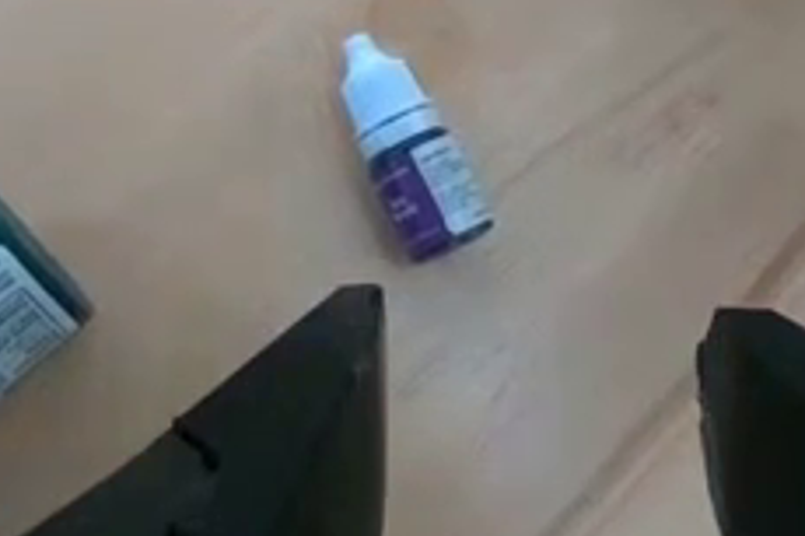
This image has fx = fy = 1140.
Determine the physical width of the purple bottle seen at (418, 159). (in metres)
To grasp the purple bottle seen at (418, 159), the gripper must open about 0.018 m.

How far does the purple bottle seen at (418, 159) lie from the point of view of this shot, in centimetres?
Looking through the camera, the purple bottle seen at (418, 159) is about 22.6 cm away.

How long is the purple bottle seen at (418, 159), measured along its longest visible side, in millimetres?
The longest visible dimension of the purple bottle seen at (418, 159) is 49 mm.

